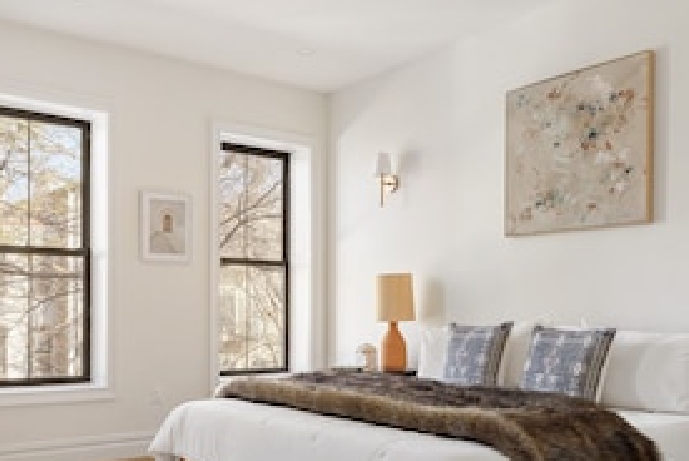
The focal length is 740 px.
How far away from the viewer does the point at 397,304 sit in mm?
5047

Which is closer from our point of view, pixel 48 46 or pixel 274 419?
pixel 274 419

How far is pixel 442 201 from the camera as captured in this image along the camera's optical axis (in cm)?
518

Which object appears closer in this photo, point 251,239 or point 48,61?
point 48,61

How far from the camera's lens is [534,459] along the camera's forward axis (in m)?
2.43

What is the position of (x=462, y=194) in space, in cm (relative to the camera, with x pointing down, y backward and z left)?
(-21, -505, -76)

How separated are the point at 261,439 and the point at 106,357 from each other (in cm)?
222

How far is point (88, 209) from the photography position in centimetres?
500

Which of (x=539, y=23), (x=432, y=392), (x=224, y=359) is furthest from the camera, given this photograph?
(x=224, y=359)

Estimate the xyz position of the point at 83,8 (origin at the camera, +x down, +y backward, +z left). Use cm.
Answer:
(-131, -449, 158)

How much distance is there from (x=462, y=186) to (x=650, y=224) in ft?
4.27

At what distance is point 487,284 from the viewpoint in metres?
4.82

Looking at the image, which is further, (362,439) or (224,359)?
(224,359)

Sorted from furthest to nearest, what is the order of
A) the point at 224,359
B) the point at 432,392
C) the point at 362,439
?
the point at 224,359, the point at 432,392, the point at 362,439

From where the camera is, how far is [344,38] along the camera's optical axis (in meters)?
5.10

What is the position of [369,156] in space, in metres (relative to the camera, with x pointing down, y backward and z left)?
(-0.54, -5.80, -0.17)

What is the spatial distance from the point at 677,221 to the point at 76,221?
3.67 meters

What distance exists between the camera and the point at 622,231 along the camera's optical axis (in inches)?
165

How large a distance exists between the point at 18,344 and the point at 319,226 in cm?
251

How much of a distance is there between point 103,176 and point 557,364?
3.12 meters

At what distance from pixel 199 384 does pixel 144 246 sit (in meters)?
1.08

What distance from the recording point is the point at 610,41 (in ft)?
14.3

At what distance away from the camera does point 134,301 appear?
16.2ft
